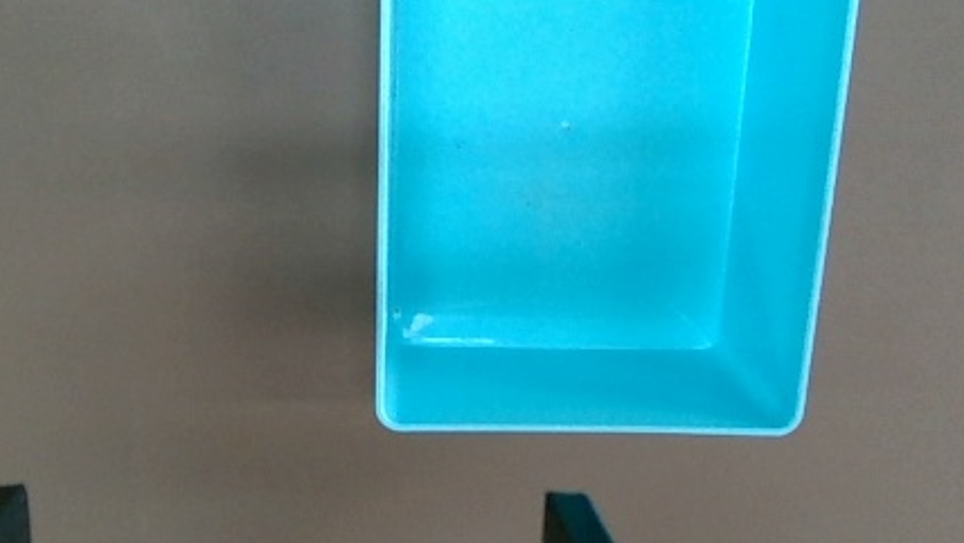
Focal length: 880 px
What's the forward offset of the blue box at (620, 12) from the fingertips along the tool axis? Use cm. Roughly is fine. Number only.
38
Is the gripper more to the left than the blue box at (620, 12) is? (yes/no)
Yes.
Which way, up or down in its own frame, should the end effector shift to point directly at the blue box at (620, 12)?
up
